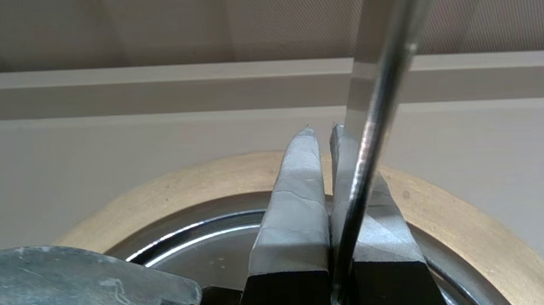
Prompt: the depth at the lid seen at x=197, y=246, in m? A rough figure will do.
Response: 0.20

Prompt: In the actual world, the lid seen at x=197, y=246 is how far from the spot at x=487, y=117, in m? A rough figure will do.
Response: 0.20

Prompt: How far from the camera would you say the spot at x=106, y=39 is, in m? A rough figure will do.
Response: 0.26

